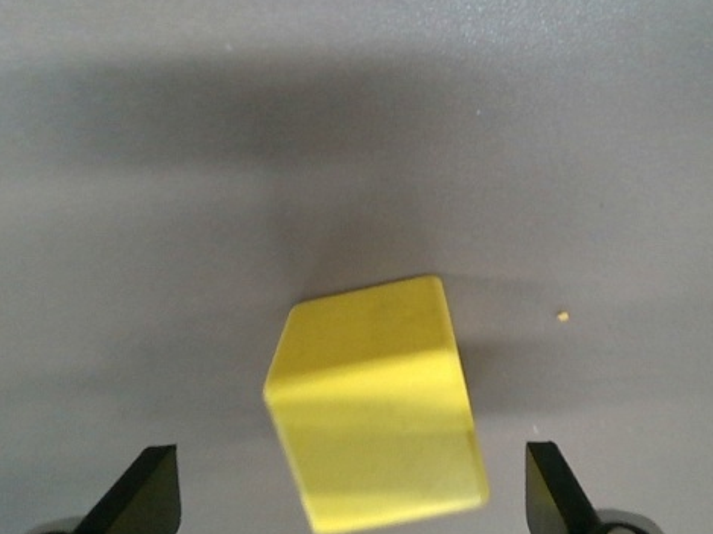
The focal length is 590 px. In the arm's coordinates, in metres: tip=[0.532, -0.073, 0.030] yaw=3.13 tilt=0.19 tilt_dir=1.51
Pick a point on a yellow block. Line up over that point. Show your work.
Yellow block: at (380, 405)
Going straight down, the gripper lands at: (352, 453)
Offset right in the image ≈ 0.009 m
Offset up in the image ≈ 0.022 m
Image right, in the arm's axes = (cos(yaw), sin(yaw)) = (cos(3.13), sin(3.13)) = (-1.000, 0.012)
Image up, in the arm's axes = (-sin(yaw), cos(yaw)) = (-0.012, -1.000)
Move = offset right × image right + offset up × image up = 0.009 × (-1.000, 0.012) + 0.022 × (-0.012, -1.000) = (-0.009, -0.022) m
Goal = tip + move = (0.532, -0.073) + (-0.009, -0.022) = (0.523, -0.095) m
Length of the move = √((-0.009)² + (-0.022)²) = 0.024 m
Lined up before moving (within 0.02 m)? 0.024 ≥ 0.02, so no
